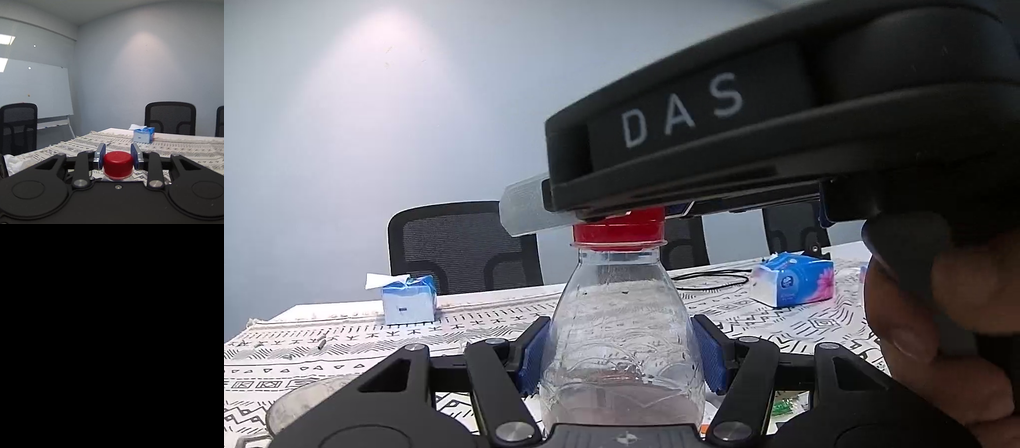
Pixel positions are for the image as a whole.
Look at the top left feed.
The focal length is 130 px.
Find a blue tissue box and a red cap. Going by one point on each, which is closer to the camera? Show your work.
Blue tissue box: at (143, 135), depth ≈ 71.2 cm
Red cap: at (117, 162), depth ≈ 11.0 cm
Compare the depths: 11.0 < 71.2
Closer to the camera: red cap
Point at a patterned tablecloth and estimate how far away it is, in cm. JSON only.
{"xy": [185, 151], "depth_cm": 54.5}
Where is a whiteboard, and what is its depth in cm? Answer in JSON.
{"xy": [25, 89], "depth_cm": 142.9}
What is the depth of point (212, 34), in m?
1.14
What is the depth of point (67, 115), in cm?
205.1
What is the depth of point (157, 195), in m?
0.05
